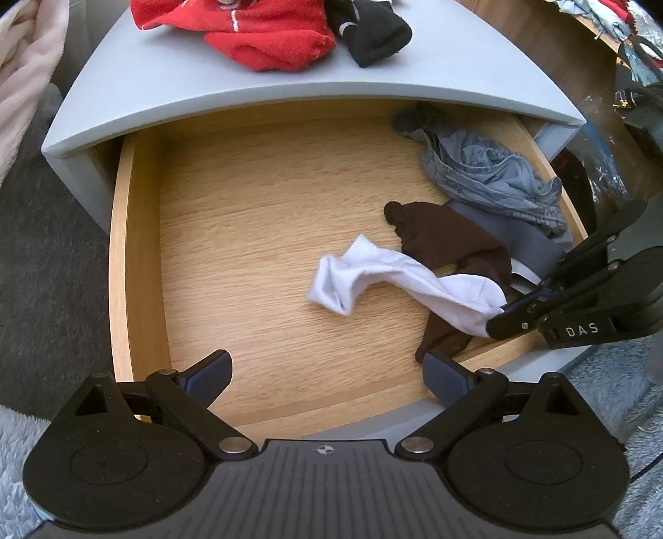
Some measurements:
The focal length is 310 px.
Let me know the depth of the spot at pixel (119, 329). Answer in mm. About 131 millimeters
need distance the grey cabinet at pixel (137, 103) to the crumpled blue-grey patterned garment at pixel (492, 174)
Answer in mm. About 275 millimeters
Report the depth value at the grey cabinet at pixel (137, 103). Answer in mm. About 136 millimeters
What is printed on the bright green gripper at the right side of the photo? The gripper is black, not green; it reads "DAS"
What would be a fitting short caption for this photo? Robot grippers at an open clothes drawer
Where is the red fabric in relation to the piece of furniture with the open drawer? The red fabric is lying on top of the furniture, above the open drawer.
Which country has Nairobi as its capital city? Kenya
Estimate the camera's range to the crumpled blue-grey patterned garment at pixel (492, 174). Answer in mm. About 226 millimeters
